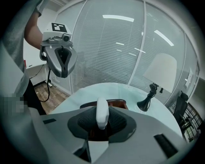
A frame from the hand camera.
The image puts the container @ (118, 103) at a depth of 13.8 cm.
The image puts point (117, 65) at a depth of 61.4 cm.
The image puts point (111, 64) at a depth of 62.8 cm.
